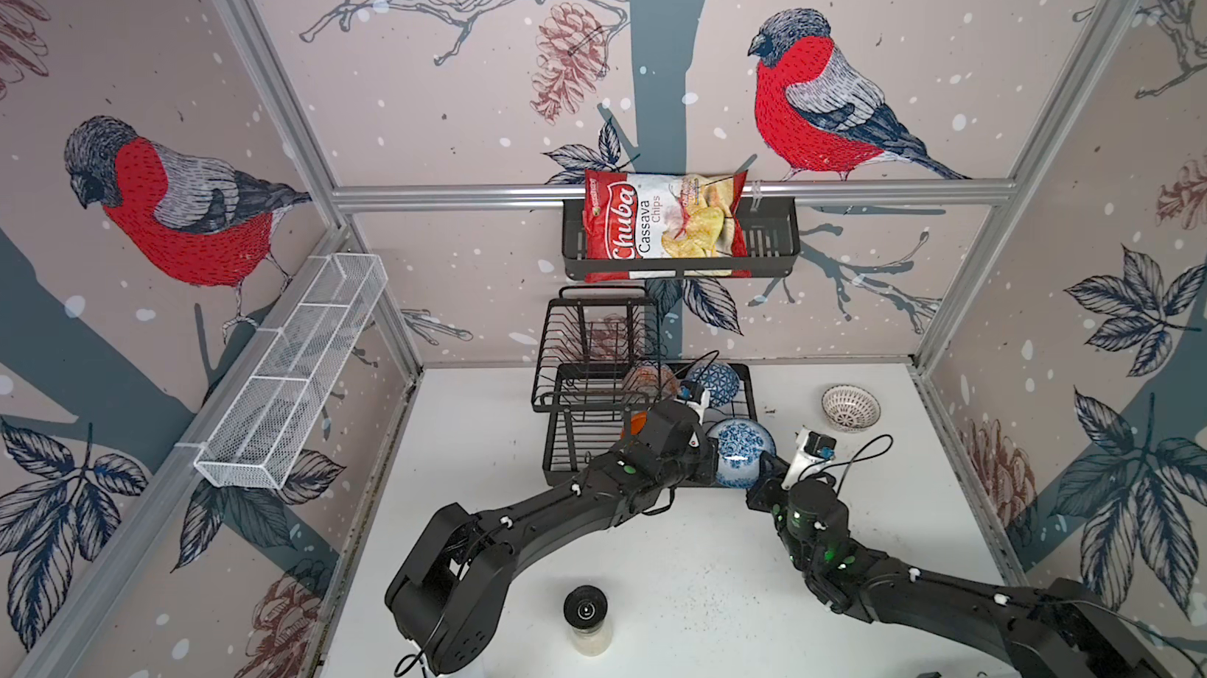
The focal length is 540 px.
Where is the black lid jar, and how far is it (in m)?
(585, 606), 0.761 m
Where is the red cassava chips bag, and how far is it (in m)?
(695, 239), 0.906 m
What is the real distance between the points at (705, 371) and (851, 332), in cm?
37.1
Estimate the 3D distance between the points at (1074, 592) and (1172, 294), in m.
0.477
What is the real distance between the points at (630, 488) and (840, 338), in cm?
83.0
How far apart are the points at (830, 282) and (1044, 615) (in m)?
0.813
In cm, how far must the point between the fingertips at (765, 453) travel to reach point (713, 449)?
13.4
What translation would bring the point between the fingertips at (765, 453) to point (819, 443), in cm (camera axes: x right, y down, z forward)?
4.1, -2.5, -13.4
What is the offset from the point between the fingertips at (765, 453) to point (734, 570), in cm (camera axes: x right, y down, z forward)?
-4.1, 20.5, 5.9
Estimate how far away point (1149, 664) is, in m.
0.444
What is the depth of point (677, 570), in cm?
91.8
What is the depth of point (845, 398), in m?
1.135
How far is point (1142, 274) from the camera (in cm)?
71.9
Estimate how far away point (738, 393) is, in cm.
113.7
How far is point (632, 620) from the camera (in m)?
0.865
